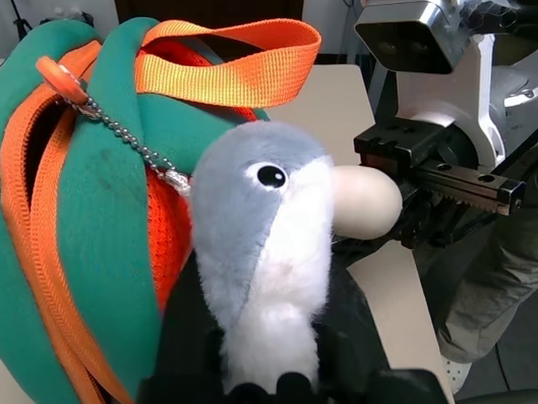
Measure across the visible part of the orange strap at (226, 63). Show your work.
Physical size ≈ 6.1 cm
Endpoints: (136, 63), (312, 63)
Size in the image = 312 - 136 = 176 px
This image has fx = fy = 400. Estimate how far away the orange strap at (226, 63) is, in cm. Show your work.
Depth = focal length × physical size / size in the image = 400 × 6.1 / 176 = 13.9 cm
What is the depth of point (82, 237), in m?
0.106
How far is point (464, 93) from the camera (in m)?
0.187
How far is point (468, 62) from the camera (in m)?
0.176
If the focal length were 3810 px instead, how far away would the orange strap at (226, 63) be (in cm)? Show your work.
Depth = focal length × physical size / size in the image = 3810 × 6.1 / 176 = 132.1 cm
